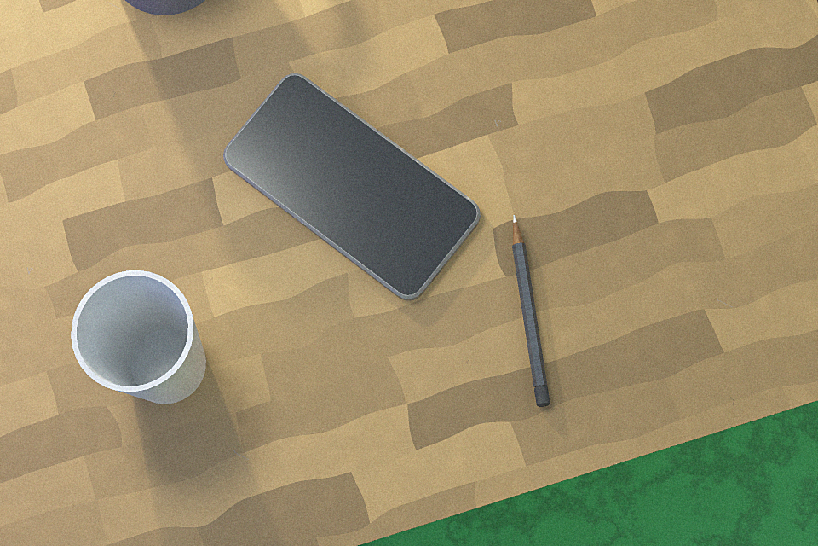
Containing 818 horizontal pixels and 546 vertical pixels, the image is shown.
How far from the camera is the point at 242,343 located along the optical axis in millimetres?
1154

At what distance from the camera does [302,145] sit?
1.172 metres

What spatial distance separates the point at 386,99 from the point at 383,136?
2.8cm

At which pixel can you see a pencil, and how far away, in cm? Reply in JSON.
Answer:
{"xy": [530, 317], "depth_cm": 113.7}

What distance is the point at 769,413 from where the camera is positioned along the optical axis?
1120 millimetres

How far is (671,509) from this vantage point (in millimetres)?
1795

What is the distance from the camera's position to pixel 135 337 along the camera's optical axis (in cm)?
114.5

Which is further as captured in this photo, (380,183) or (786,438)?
(786,438)

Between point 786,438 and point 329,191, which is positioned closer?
point 329,191

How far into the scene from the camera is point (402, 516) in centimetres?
112.2

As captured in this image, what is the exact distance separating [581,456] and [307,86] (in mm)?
282

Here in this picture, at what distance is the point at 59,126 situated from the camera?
3.923 feet

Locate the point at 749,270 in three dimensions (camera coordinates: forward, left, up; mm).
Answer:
(1141, -203, 1)

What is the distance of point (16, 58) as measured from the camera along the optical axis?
120.9 centimetres

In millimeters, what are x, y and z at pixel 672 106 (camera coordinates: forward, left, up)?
(1169, -161, 102)

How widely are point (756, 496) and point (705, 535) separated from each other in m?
0.060

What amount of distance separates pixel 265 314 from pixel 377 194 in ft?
0.327

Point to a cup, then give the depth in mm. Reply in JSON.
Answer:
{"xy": [139, 338], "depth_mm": 1151}

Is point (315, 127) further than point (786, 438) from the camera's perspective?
No
